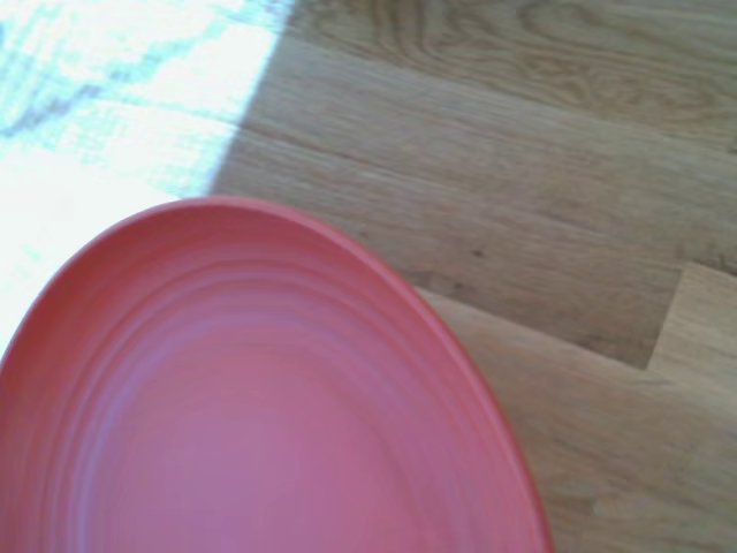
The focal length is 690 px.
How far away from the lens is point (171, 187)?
0.36m

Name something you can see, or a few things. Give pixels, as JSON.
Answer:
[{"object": "plate", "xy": [253, 415]}]

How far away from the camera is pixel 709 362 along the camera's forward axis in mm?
292
